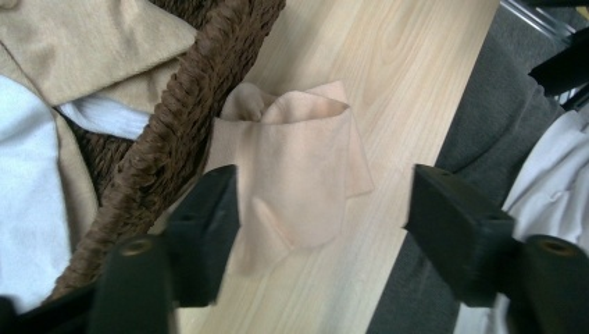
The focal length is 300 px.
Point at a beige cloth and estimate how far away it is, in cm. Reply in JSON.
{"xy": [286, 137], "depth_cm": 19.7}
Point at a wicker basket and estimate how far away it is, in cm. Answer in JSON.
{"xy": [142, 170], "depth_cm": 8.3}
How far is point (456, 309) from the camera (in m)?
0.30
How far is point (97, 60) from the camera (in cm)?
15.4
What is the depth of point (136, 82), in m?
0.16
